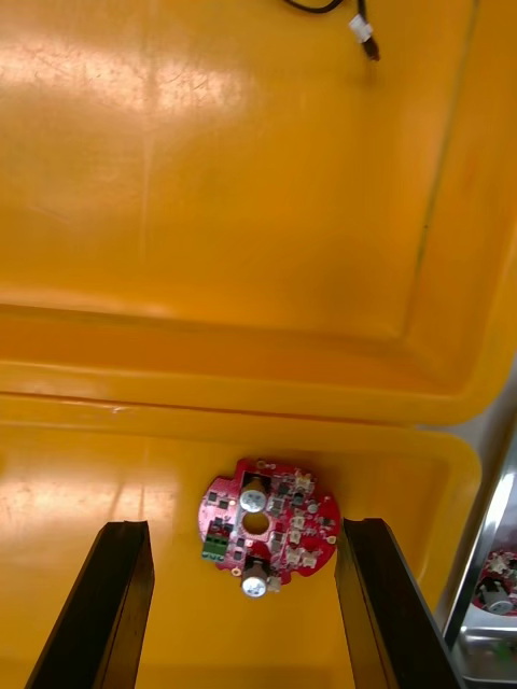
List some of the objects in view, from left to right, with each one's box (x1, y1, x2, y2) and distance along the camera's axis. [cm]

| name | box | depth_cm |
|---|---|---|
| yellow plastic tray | [0, 397, 479, 689] | 26.0 |
| yellow plastic tray | [0, 0, 517, 423] | 22.0 |
| red circuit board | [198, 459, 340, 585] | 26.8 |

